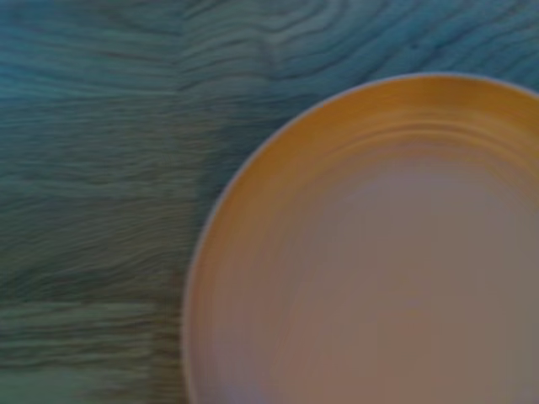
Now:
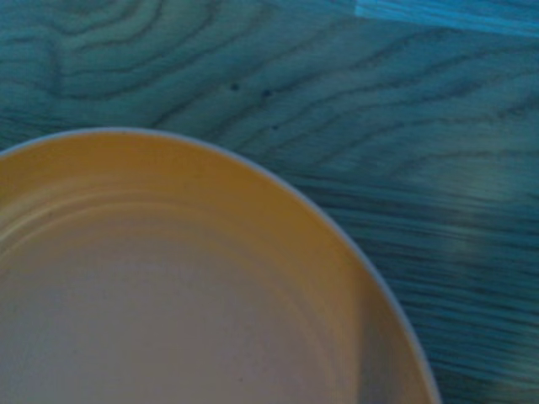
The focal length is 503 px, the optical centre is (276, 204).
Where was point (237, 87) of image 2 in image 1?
[415, 46]
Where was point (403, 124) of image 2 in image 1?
[538, 51]
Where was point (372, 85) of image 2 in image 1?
[512, 29]
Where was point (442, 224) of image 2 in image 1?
out of view
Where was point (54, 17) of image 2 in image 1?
[257, 21]
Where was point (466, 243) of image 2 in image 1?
out of view
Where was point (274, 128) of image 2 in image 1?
[450, 69]
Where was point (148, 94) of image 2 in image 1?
[349, 64]
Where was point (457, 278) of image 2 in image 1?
out of view
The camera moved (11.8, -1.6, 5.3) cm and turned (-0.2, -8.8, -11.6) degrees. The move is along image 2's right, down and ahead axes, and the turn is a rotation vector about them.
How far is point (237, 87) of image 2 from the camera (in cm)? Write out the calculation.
Same point in image 1: (415, 46)
Lens distortion: small
Without the rotation = (415, 46) rotated by (0.2, 8.8, 11.6) degrees = (534, 75)
Disparity in x = 534 - 237 = 297 px
Pixels from centre = 534 - 276 = 258 px
Depth = (focal length × move right - pixels from centre × move ahead) / disparity = (503 × 11.8 - 258 × 5.3) / 297 = (5935.4 - 1367.4) / 297 = 4568 / 297 = 15.4 cm
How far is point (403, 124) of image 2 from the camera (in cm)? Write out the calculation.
Same point in image 1: (538, 51)
Lens distortion: small
Without the rotation = (538, 51) rotated by (0.2, 8.8, 11.6) degrees = (675, 103)
Disparity in x = 675 - 403 = 272 px
Pixels from centre = 675 - 276 = 399 px
Depth = (focal length × move right - pixels from centre × move ahead) / disparity = (503 × 11.8 - 399 × 5.3) / 272 = (5935.4 - 2114.7) / 272 = 3820.7 / 272 = 14.0 cm
